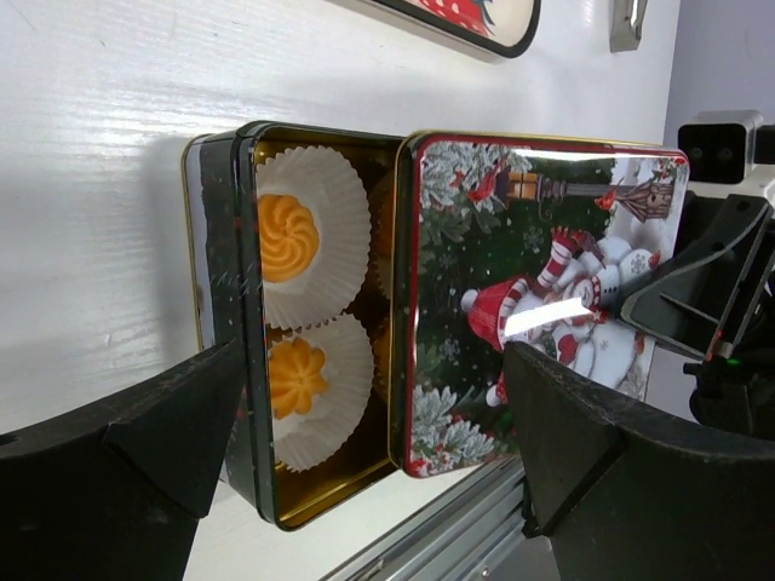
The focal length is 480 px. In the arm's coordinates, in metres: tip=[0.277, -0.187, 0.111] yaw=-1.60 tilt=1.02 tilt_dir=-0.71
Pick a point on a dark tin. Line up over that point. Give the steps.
Dark tin: at (228, 254)
Spot straight below the gripper: (219, 307)
Gap right in the image: about -0.013 m
Gap up in the image: about 0.028 m
Image right, in the arm's axes = (cos(yaw), sin(yaw)) = (cos(-1.60), sin(-1.60)) = (-0.029, -1.000)
Image up, in the arm's axes = (-sin(yaw), cos(yaw)) = (1.000, -0.029)
Move = gap right * image right + gap up * image up = -0.013 * (-0.029, -1.000) + 0.028 * (1.000, -0.029) = (0.028, 0.012) m
Target = tip + move = (0.277, -0.187) + (0.028, 0.012) = (0.305, -0.175) m
Distance to move = sqrt(0.028^2 + 0.012^2) = 0.030 m
Lined up to begin with (within 0.02 m)? 0.030 >= 0.02, so no
